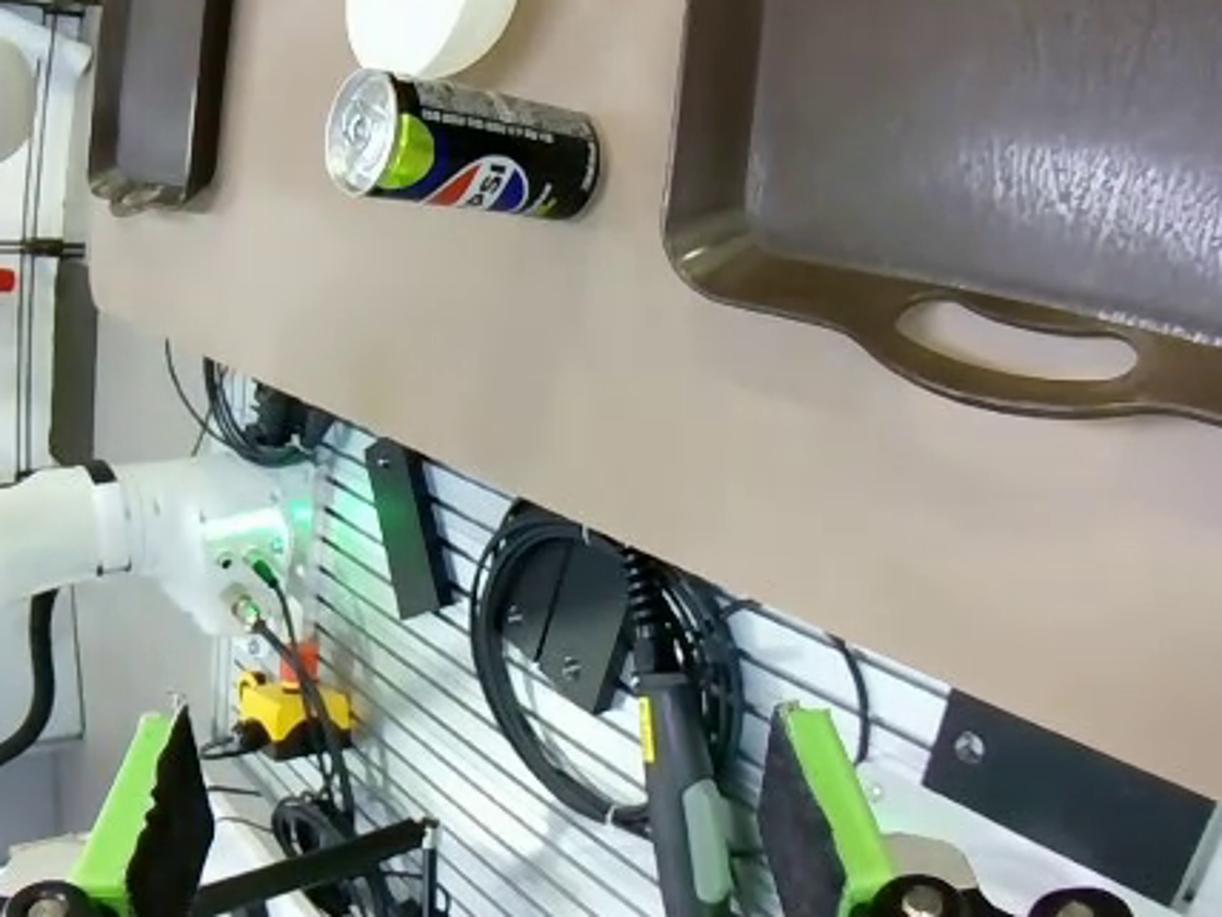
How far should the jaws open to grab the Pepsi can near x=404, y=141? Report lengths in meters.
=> 0.049 m
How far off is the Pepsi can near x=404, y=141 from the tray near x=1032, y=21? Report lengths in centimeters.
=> 23.4 cm
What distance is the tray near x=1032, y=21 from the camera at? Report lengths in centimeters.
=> 28.3 cm
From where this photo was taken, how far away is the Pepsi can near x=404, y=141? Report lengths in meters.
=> 0.388 m
